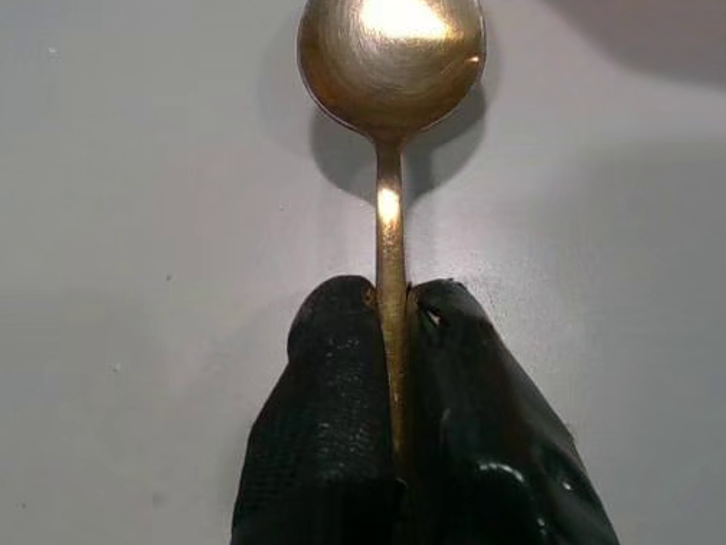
Looking at this photo, what's the depth of the spot at pixel x=307, y=460 in centimeters? Digits only.
Answer: 6.1
distance camera the spot at pixel x=347, y=36
Report lengths in centimeters. Digits only.
Answer: 11.5
What's the distance from my viewpoint to the spot at pixel x=395, y=41 in centimeters? Digits only.
Answer: 11.4
What's the 3D distance the spot at pixel x=395, y=41 to the spot at pixel x=417, y=18 in centimeters? Digits only.
Answer: 0.6
Give me the range from the camera to the spot at pixel x=417, y=18. Report lengths in centimeters. Digits only.
Answer: 11.4
